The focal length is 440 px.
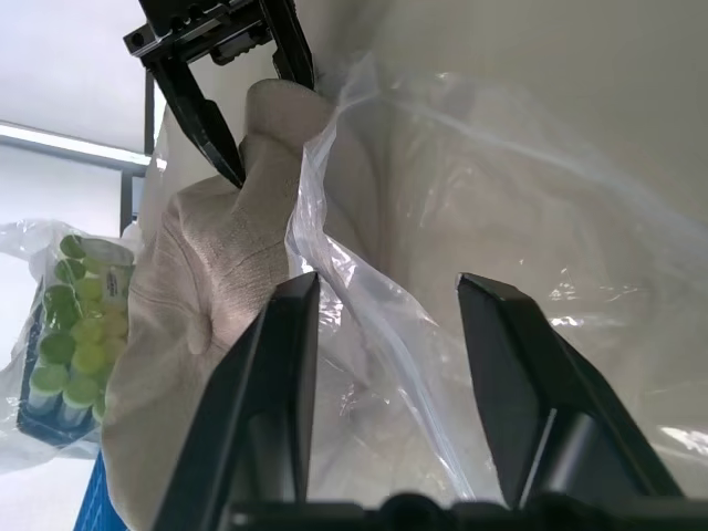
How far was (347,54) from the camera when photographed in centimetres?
20.8

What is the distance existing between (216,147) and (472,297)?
0.505ft

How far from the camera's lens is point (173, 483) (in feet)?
0.21

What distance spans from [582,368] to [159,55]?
0.21m

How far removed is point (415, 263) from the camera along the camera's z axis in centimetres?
17.1

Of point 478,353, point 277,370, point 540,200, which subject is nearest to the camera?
point 277,370

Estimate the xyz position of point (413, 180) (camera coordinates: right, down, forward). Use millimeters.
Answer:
(23, -34, 172)

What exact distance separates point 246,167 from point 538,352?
0.19 m

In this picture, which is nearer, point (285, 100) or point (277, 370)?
point (277, 370)

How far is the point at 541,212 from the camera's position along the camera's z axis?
5.06 inches

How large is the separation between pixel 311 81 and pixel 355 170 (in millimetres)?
68

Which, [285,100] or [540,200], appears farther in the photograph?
[285,100]

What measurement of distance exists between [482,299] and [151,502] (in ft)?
0.56

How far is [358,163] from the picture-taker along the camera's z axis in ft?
0.63

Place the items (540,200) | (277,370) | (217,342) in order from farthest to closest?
(217,342)
(540,200)
(277,370)

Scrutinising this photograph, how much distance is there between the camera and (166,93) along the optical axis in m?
0.20

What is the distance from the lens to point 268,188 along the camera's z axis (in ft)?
0.69

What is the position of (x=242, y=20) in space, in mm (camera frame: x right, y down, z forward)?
(-51, -113, 197)

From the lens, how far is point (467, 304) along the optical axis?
10.6 centimetres

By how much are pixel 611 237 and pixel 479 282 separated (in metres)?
0.04

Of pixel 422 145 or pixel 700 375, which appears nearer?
pixel 700 375

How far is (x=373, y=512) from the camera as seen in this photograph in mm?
56

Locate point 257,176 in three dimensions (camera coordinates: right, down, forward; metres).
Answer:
(-0.048, -0.045, 0.216)
